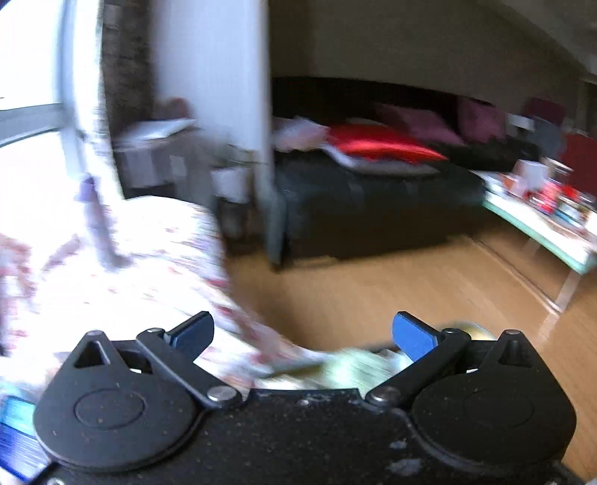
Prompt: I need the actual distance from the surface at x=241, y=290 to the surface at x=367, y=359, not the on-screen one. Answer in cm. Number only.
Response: 80.2

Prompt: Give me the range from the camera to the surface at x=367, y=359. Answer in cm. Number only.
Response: 24.2

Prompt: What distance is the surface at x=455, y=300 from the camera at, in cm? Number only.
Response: 90.0

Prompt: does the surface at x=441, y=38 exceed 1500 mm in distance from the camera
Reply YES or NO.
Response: YES

